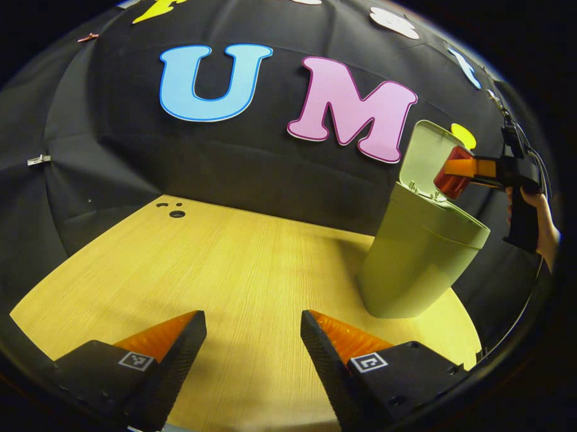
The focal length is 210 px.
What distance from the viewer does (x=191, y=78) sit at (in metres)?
0.396

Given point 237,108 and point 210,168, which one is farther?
point 210,168

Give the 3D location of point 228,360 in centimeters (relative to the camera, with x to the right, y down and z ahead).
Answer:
(-7.9, 25.0, 22.4)

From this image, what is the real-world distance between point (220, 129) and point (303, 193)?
0.333m

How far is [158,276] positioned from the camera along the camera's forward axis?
334 millimetres

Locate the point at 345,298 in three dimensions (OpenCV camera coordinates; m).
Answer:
(0.142, 0.217, 0.434)

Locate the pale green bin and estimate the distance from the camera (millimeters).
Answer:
(420, 261), 300 millimeters

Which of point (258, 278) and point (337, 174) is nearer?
point (258, 278)

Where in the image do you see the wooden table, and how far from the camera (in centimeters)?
(226, 276), 40.3 centimeters

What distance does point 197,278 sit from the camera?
1.216ft

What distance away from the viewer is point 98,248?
0.321m

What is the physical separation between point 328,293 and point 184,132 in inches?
25.00

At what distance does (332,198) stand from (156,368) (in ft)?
2.114

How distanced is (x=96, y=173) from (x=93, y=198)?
11.2 centimetres

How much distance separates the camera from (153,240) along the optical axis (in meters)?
0.431

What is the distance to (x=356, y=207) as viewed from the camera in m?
0.654

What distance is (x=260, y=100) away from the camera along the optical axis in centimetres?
46.6

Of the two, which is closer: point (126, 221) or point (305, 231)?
point (126, 221)

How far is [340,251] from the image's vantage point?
63.4 cm
